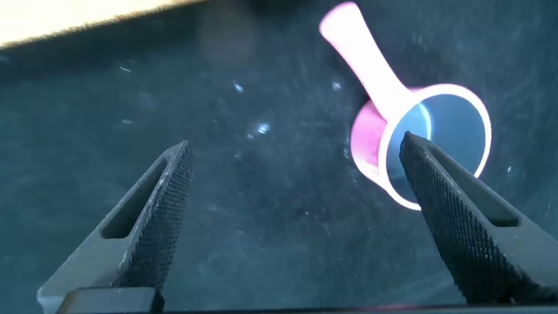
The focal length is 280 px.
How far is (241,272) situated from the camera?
236 mm

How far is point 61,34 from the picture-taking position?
17.1 centimetres

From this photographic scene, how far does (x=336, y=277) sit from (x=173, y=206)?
8.24 inches

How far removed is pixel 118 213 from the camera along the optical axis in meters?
0.081

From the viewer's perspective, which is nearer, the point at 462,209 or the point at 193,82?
the point at 462,209

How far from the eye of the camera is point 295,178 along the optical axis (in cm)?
22.7

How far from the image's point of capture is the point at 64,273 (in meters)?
0.065

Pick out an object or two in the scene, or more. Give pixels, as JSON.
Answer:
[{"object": "pan", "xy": [432, 139]}]

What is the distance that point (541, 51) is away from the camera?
9.82 inches

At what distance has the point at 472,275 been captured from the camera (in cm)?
7.7

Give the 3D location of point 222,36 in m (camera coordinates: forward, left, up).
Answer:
(0.190, 0.034, 0.081)

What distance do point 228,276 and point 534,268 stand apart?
211 millimetres

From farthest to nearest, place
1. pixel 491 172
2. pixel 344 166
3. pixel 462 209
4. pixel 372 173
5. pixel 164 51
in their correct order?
pixel 491 172 → pixel 344 166 → pixel 372 173 → pixel 164 51 → pixel 462 209

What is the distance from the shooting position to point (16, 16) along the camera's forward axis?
0.162 m

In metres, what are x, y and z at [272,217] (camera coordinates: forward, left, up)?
(0.231, 0.001, -0.050)

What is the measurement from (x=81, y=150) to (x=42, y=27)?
7.7 centimetres

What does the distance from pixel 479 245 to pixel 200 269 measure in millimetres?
204

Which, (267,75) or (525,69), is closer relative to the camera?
(267,75)
